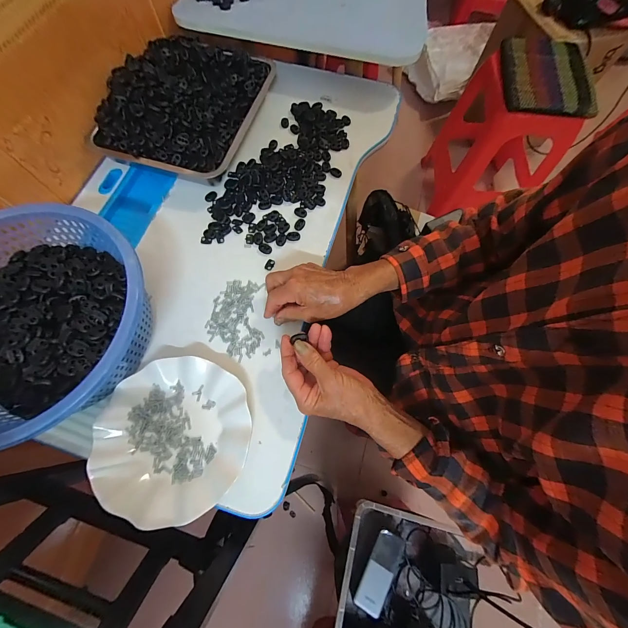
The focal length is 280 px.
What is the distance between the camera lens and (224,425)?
1.163ft

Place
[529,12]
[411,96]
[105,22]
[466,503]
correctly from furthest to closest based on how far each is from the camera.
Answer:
[411,96]
[529,12]
[105,22]
[466,503]

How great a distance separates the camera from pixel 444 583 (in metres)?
0.489

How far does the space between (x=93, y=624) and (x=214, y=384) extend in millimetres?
300

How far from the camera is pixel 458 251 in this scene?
36.7 centimetres

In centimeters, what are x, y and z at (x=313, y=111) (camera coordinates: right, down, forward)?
(0.0, -39.2, 55.0)

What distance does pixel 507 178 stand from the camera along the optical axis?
1459mm

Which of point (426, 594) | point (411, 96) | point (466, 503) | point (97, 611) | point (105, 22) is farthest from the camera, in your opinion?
point (411, 96)

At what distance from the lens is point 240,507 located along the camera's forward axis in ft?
1.080

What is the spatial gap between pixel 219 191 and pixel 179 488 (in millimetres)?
441

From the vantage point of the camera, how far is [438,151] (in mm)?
1408

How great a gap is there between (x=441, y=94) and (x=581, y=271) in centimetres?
183.3

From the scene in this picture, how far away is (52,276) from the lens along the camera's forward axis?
36.0 cm

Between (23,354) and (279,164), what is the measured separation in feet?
1.468

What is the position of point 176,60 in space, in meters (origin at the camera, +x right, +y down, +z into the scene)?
(-0.247, -0.455, 0.511)

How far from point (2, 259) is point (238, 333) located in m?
0.320

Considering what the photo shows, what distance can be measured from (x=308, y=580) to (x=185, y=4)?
4.739 ft

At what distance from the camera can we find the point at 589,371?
21.0 centimetres

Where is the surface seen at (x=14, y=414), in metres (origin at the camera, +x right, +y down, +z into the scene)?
(-0.363, 0.122, 0.345)

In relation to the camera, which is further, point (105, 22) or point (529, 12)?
point (529, 12)

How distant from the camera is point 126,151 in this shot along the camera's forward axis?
0.451 m

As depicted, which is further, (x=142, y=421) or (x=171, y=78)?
(x=171, y=78)

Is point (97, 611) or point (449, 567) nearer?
point (97, 611)
